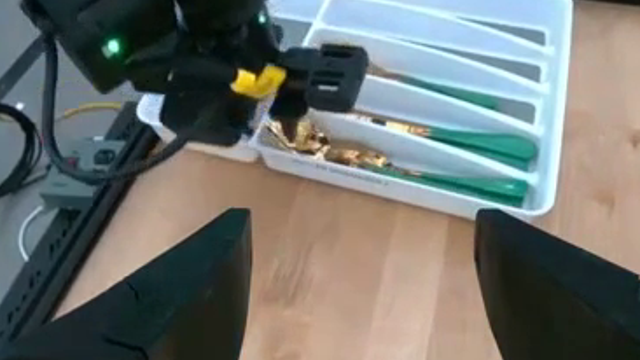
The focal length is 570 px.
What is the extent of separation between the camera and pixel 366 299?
472 mm

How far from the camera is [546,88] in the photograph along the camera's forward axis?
0.572m

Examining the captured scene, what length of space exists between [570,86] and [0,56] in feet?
6.603

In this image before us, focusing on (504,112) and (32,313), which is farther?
(504,112)

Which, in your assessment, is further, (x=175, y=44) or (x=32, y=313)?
(x=32, y=313)

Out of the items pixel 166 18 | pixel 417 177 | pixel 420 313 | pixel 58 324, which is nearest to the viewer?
pixel 58 324

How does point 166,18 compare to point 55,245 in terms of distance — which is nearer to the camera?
point 166,18

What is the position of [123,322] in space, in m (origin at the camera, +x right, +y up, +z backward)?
(-0.022, -0.016, -0.064)

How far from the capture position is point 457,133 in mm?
561

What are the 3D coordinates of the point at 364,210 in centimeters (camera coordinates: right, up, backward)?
(4.1, -2.7, -52.0)

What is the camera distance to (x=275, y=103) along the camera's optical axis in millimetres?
419

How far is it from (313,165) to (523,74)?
0.862ft

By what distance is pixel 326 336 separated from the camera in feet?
1.497

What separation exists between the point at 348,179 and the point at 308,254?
7.6cm

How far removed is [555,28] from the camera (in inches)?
23.81

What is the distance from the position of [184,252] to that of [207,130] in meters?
0.294

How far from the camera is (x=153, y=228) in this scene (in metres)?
0.519

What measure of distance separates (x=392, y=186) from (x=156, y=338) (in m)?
0.449

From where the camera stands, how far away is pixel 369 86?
1.893 ft

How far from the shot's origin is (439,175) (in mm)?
532

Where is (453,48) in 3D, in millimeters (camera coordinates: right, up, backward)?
(151, 150, -632)

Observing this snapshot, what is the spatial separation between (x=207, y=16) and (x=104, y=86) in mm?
76

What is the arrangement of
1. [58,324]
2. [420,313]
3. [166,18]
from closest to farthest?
[58,324] < [166,18] < [420,313]
